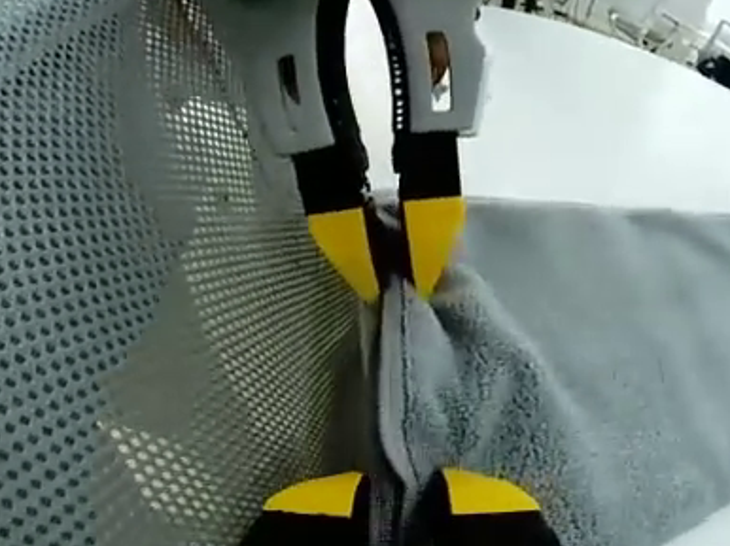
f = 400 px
Given point (706, 312) and point (524, 180), return the one farther from the camera. Point (524, 180) is deeper.
Between point (638, 150) and point (683, 533), which is further from where the shot was taken? I think point (638, 150).
need distance point (524, 180) to point (683, 533) 0.218 meters
Between point (725, 288) and point (243, 63), how far is it? Looks like 0.279 meters.
